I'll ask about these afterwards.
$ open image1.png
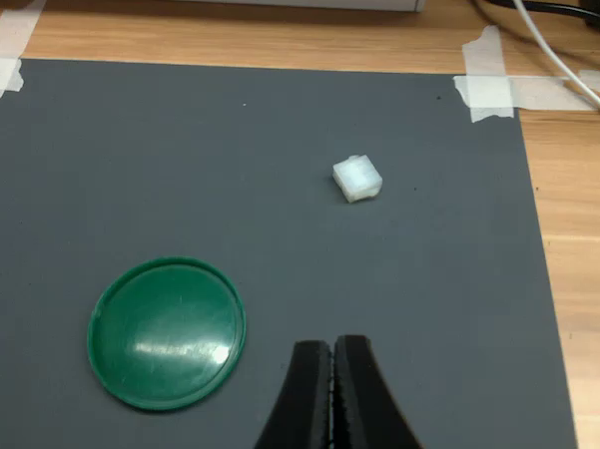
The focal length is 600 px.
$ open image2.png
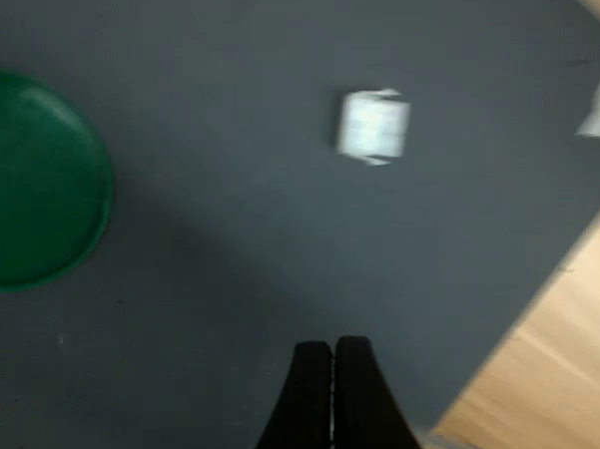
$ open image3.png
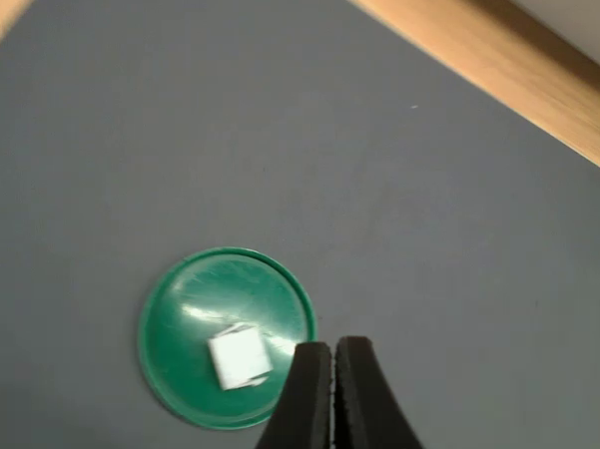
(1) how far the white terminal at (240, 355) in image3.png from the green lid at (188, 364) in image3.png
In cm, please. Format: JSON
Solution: {"value_cm": 2.5}
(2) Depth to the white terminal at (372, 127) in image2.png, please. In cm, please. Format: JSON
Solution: {"value_cm": 25.0}
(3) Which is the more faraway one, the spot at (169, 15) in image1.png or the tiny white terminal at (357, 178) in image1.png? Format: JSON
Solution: {"value": "spot at (169, 15) in image1.png"}
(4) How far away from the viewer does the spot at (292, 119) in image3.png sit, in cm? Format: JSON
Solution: {"value_cm": 33.0}
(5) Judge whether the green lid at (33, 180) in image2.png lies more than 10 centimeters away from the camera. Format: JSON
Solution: {"value": true}
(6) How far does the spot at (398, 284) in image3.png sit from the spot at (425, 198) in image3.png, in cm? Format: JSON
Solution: {"value_cm": 5.2}
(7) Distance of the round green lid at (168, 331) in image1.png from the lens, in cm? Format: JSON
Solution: {"value_cm": 34.0}
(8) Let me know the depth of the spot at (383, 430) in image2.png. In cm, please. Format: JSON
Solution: {"value_cm": 13.3}
